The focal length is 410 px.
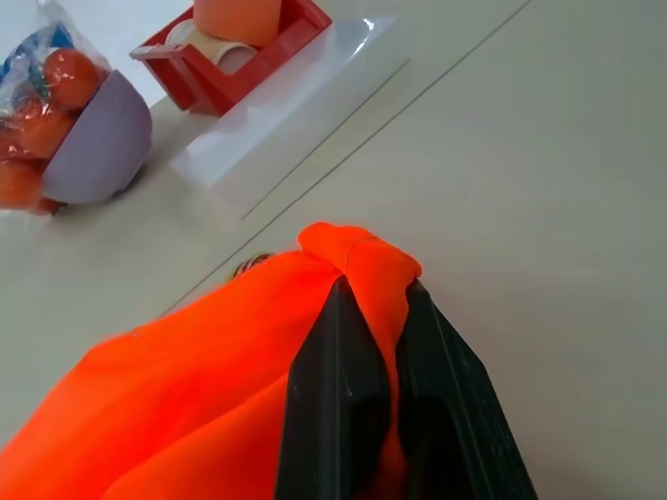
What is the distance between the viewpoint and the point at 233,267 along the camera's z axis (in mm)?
248

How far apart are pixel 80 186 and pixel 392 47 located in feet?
0.935

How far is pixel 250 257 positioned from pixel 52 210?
9.76 inches

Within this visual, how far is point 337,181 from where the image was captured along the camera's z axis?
258 millimetres

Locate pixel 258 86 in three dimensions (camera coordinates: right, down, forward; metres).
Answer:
(-0.058, -0.129, 0.321)

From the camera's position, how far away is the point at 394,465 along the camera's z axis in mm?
64

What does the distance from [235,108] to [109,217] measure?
0.550 feet

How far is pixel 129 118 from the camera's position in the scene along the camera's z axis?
367 millimetres

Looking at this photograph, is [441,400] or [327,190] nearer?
[441,400]

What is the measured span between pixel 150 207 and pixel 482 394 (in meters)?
0.351

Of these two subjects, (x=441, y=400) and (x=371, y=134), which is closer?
(x=441, y=400)

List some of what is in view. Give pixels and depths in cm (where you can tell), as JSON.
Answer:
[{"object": "red basket", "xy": [224, 53], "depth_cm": 34.8}, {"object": "orange pouch", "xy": [210, 365]}]

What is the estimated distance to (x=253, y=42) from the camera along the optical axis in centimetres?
35.7

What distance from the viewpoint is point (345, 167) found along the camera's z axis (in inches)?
10.40

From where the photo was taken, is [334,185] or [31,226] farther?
[31,226]

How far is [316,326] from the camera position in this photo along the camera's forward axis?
71mm

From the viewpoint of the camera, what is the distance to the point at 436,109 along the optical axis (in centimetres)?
26.0

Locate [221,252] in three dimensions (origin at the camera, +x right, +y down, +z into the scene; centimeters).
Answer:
(-7.2, 0.1, 26.5)
